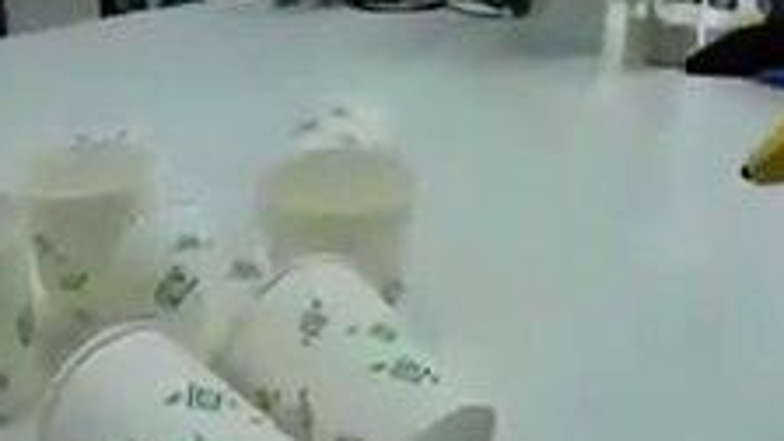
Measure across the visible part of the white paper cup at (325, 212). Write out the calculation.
Physical size ~ 6.0 cm
Endpoints: (261, 202), (407, 225)
Size in pixels = sqrt((407 - 261)**2 + (225 - 202)**2) = 148 px
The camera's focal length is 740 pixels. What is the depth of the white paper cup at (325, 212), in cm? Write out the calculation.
Distance = focal length * physical size / size in pixels = 740 * 6.0 / 148 = 30.0 cm
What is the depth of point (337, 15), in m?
1.132
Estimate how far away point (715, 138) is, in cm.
62.5
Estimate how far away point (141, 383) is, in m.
0.207
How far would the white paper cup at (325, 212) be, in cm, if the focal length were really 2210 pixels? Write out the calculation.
Distance = focal length * physical size / size in pixels = 2210 * 6.0 / 148 = 89.6 cm
